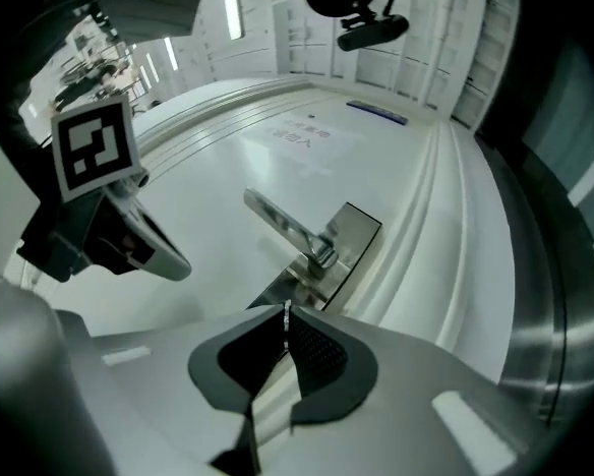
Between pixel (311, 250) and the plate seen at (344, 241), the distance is 0.09 metres.
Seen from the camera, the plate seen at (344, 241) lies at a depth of 0.21 metres.
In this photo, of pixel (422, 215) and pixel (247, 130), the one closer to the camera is pixel (422, 215).
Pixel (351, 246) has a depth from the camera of 0.20 metres.
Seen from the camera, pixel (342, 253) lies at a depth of 0.20 metres.
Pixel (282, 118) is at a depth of 0.45 metres.
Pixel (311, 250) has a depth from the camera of 0.14 metres.
